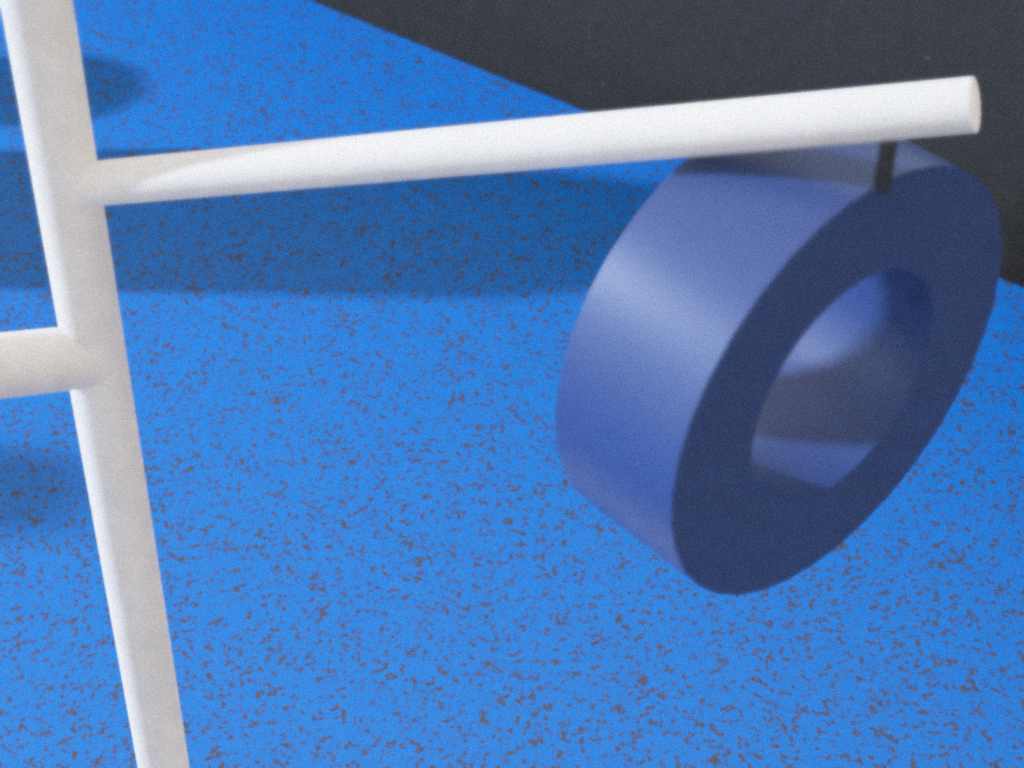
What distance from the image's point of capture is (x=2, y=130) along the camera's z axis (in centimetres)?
81.6

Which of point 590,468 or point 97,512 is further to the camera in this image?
point 97,512

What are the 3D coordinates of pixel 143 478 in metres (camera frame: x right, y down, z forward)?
(-0.054, 0.014, 0.276)

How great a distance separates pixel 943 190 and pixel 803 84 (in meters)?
0.624

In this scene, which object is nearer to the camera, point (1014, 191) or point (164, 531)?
point (164, 531)

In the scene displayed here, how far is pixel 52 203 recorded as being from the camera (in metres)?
0.240

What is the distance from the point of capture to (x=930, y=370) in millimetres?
234

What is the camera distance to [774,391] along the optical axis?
0.796 ft

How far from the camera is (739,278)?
7.84 inches

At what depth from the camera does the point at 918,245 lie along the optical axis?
215 mm

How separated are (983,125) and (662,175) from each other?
13.4cm

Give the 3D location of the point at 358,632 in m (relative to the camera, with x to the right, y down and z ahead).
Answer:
(-0.049, 0.079, 0.592)

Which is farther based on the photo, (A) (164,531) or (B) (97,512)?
(A) (164,531)

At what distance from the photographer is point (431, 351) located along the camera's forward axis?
702 mm

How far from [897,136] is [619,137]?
31 mm

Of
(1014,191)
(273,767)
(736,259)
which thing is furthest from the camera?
(1014,191)

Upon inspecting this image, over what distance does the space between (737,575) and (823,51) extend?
0.613 m

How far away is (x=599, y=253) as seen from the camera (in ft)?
2.465

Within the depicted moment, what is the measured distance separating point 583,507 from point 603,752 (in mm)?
106

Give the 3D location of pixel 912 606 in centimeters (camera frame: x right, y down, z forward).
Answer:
(12.9, 7.2, 60.4)

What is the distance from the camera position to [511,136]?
0.213 metres

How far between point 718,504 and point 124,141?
638 millimetres

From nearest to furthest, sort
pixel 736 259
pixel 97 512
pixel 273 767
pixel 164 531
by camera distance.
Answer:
pixel 736 259
pixel 97 512
pixel 273 767
pixel 164 531
